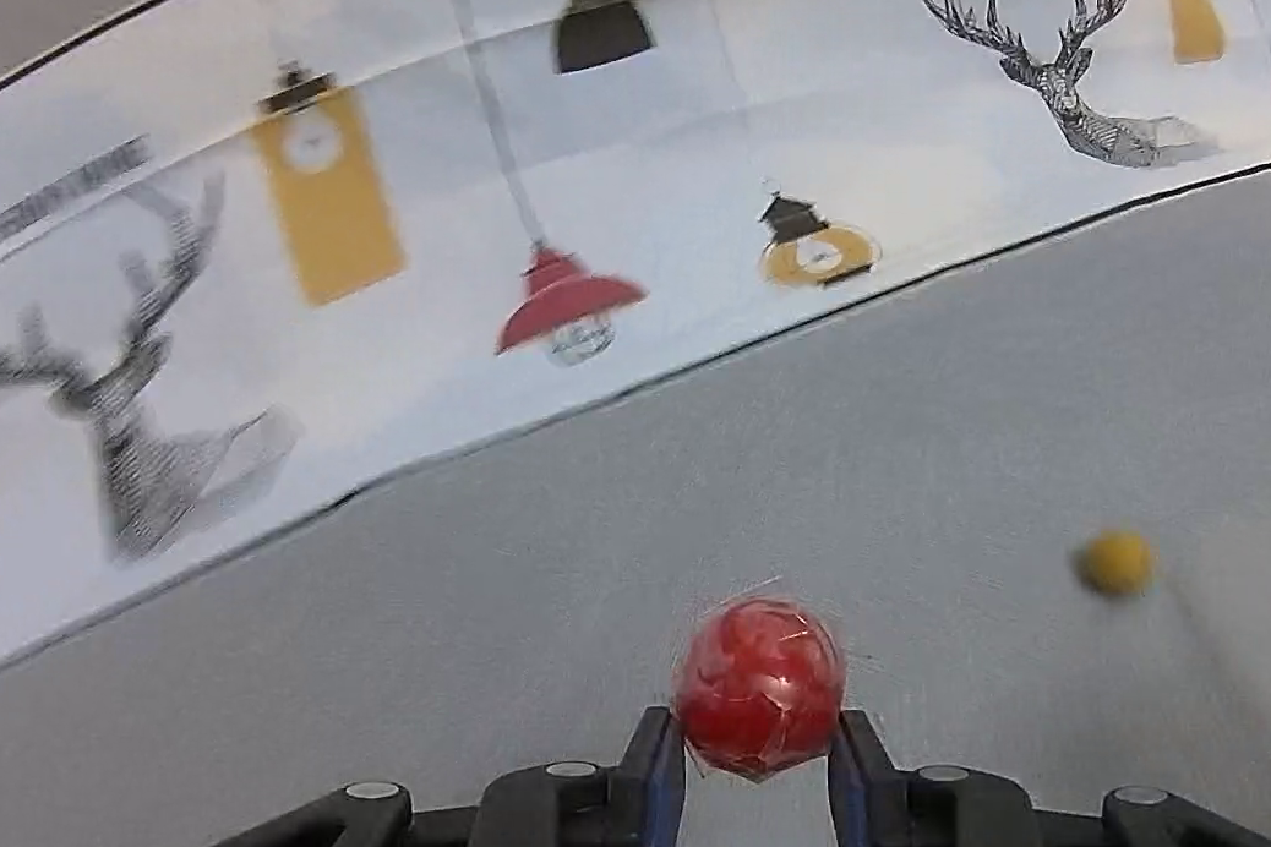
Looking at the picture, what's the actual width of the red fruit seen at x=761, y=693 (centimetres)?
2.8 centimetres.
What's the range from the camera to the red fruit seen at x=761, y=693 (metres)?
0.143 metres.
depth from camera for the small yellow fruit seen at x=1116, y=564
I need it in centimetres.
33.6 centimetres.
